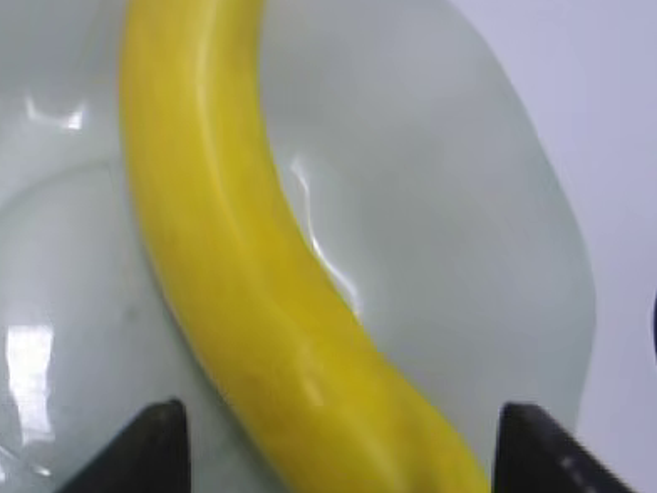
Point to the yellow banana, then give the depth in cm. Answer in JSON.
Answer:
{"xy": [242, 257], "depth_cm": 19.2}

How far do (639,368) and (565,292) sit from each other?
80mm

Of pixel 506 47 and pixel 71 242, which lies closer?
pixel 71 242

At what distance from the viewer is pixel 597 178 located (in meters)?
0.278

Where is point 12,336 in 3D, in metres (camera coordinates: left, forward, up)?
(0.081, 0.213, -0.023)

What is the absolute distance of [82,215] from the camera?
0.225 m

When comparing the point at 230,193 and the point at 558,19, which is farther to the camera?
the point at 558,19

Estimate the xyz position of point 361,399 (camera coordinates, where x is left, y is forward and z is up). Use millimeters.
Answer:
(-7, 184, -34)

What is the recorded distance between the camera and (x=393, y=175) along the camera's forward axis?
22.1cm

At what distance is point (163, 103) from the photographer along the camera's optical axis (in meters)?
0.193

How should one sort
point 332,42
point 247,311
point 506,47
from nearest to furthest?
point 247,311 → point 332,42 → point 506,47

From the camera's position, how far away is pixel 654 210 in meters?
0.280

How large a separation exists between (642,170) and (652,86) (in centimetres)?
3.4

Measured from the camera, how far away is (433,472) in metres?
0.180

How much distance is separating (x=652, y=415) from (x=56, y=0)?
21.1 centimetres

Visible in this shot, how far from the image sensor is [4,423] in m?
0.207

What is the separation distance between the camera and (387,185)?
0.730 feet

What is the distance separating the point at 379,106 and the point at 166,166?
0.196ft
